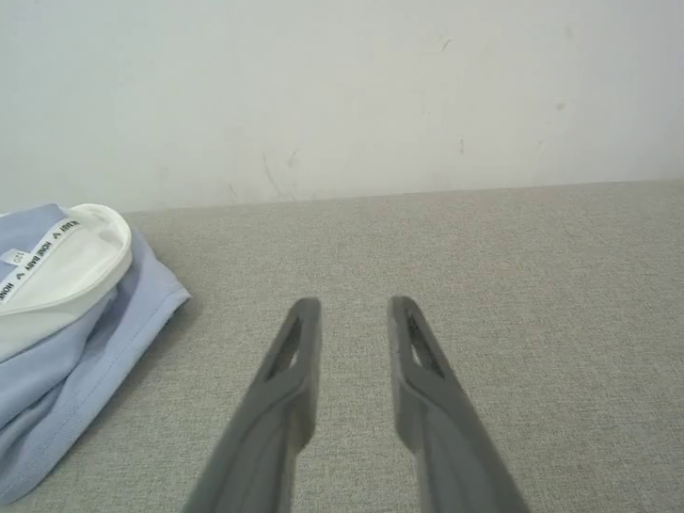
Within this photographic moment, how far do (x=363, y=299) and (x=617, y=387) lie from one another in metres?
0.168

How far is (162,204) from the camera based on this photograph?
67.4cm

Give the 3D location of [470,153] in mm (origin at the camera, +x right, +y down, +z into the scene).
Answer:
(174, -138, 618)

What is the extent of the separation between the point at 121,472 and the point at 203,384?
0.203 feet

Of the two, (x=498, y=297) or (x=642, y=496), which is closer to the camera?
(x=642, y=496)

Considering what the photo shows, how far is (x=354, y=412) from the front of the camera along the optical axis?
252mm

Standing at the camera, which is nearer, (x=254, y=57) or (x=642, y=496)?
(x=642, y=496)

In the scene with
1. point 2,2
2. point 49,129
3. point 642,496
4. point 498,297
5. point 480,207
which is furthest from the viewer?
point 49,129

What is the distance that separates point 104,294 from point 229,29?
1.207ft

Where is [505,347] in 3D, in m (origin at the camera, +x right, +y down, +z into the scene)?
(0.101, 0.056, 0.277)

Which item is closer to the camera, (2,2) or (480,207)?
(480,207)

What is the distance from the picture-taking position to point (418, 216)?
43.3 centimetres

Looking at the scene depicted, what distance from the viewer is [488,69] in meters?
0.557

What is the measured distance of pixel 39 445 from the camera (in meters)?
0.246

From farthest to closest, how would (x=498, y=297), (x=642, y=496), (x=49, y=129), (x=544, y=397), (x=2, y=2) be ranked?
(x=49, y=129) > (x=2, y=2) > (x=498, y=297) > (x=544, y=397) > (x=642, y=496)

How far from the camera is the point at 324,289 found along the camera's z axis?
342 mm

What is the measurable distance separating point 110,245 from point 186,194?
1.071ft

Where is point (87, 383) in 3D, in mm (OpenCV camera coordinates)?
(-147, 74, 271)

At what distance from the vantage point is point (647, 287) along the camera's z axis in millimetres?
310

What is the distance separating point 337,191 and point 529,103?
0.275 meters

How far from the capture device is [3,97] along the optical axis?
591mm

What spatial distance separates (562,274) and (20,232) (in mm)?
387

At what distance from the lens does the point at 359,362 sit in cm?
28.0
